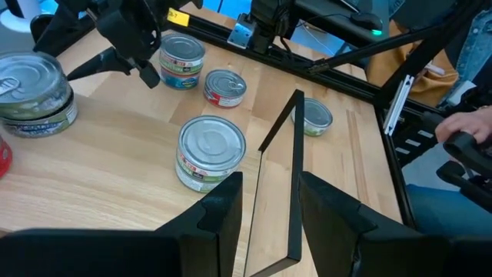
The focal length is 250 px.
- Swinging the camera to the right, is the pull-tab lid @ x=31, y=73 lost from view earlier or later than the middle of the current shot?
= earlier
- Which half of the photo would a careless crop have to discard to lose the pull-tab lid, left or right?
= left
